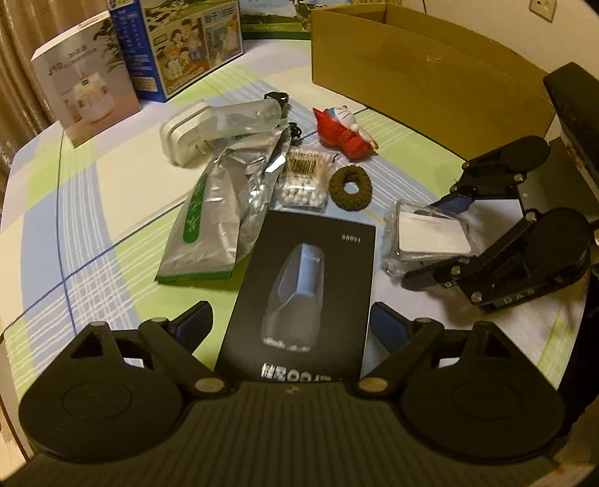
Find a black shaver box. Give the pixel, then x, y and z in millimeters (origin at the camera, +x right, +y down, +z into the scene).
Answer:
(303,284), at (7, 28, 164)

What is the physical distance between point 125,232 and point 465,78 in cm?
38.8

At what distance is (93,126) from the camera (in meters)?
0.336

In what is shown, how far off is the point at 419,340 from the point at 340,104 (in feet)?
1.169

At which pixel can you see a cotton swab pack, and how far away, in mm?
[305,175], 249 mm

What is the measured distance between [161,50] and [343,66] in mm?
273

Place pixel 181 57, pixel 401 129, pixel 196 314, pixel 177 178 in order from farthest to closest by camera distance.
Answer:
pixel 181 57 → pixel 401 129 → pixel 177 178 → pixel 196 314

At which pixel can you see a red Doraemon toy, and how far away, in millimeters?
(344, 129), 273 millimeters

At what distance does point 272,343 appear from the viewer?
144mm

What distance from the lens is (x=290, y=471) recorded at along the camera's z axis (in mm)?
36

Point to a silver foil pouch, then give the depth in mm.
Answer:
[221,213], 206 mm

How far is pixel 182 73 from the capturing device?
382 millimetres

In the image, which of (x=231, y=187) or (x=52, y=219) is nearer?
(x=231, y=187)

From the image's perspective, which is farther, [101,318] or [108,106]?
[108,106]

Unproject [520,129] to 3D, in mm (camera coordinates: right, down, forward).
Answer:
(239, -113, 203)

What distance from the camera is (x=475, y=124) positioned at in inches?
9.75

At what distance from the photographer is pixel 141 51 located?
12.09 inches

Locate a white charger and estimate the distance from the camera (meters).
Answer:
(187, 131), 0.251 meters

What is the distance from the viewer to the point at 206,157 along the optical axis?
0.300m

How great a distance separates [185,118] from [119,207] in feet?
0.397

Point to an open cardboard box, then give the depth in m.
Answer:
[423, 71], 0.252 m

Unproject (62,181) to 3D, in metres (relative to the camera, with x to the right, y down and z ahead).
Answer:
(-0.331, -0.081, 0.297)

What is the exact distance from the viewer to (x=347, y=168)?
26.1 centimetres
